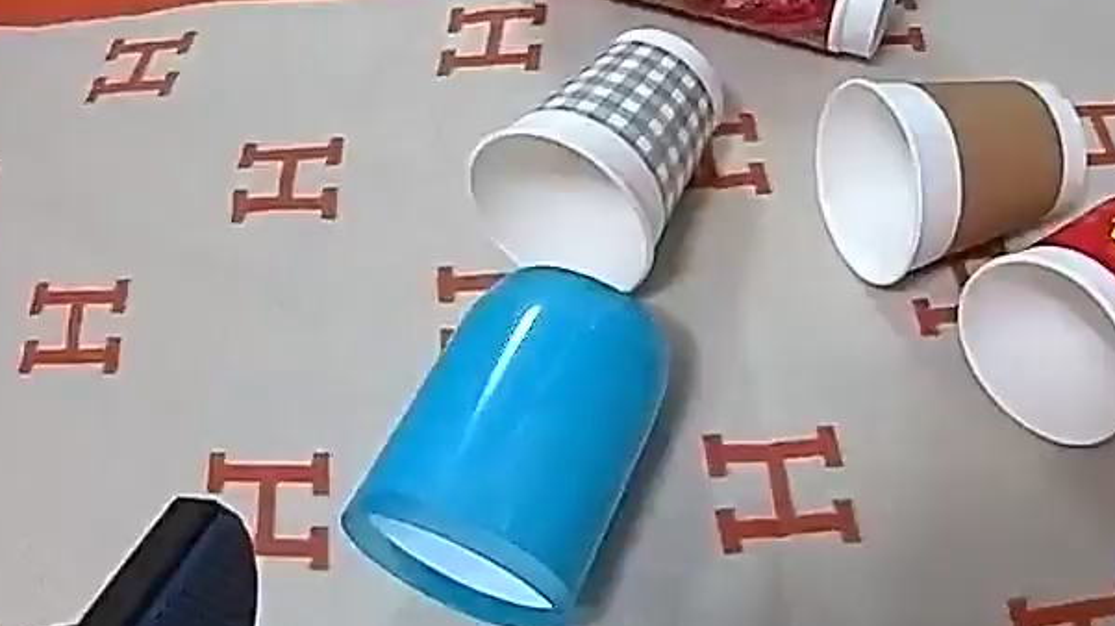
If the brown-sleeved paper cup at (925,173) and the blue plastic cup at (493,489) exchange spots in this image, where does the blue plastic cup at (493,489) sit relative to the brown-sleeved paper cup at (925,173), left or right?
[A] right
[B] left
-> [A] right
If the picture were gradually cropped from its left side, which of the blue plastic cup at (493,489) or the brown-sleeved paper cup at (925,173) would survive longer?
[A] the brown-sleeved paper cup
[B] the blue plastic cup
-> [A] the brown-sleeved paper cup
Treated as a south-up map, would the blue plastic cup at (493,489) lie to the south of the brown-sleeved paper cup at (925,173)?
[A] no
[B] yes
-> [A] no
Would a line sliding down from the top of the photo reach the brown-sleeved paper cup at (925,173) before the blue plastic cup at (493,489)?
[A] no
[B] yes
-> [B] yes
